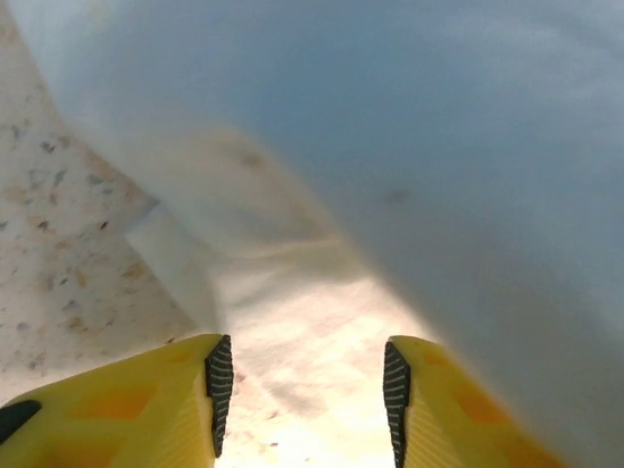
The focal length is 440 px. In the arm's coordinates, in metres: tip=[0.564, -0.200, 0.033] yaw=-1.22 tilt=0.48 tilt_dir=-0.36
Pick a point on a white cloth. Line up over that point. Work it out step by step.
White cloth: at (414, 93)
Where the gripper would land: (286, 328)
Gap right in the picture ~ 0.031 m
Gap up in the picture ~ 0.056 m
Picture right, in the arm's axes = (cos(yaw), sin(yaw)) = (cos(-1.22), sin(-1.22)) = (0.344, -0.939)
Picture up, in the arm's axes = (-sin(yaw), cos(yaw)) = (0.939, 0.344)
Move = gap right * picture right + gap up * picture up = 0.031 * (0.344, -0.939) + 0.056 * (0.939, 0.344) = (0.063, -0.010) m
Target = tip + move = (0.564, -0.200) + (0.063, -0.010) = (0.627, -0.210) m
Length of the move = sqrt(0.063**2 + (-0.010)**2) = 0.064 m
Lined up before moving (within 0.02 m)? 0.064 >= 0.02, so no
